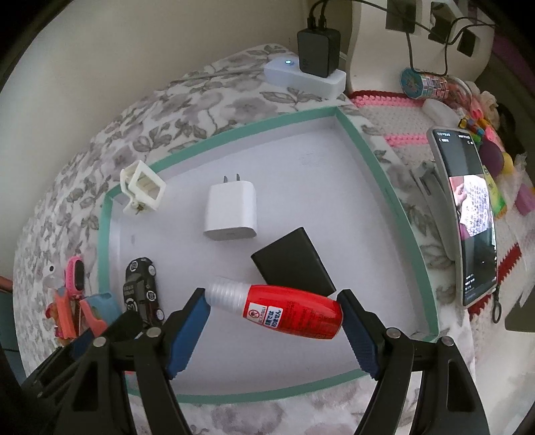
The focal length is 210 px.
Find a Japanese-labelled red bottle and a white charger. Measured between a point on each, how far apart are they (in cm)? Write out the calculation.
Japanese-labelled red bottle: at (287, 310), depth ≈ 9.7 cm
White charger: at (231, 207), depth ≈ 15.9 cm
Gap in the image plane ≈ 7.1 cm
Depth gap = 15.9 - 9.7 = 6.2 cm
Straight-line distance = sqrt(gap in the image plane^2 + depth gap^2) = sqrt(7.1^2 + 6.2^2) = 9.4 cm
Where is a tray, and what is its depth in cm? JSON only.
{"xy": [316, 177], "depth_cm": 18.7}
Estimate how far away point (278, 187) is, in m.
0.190
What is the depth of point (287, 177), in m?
0.192
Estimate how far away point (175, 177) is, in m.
0.214
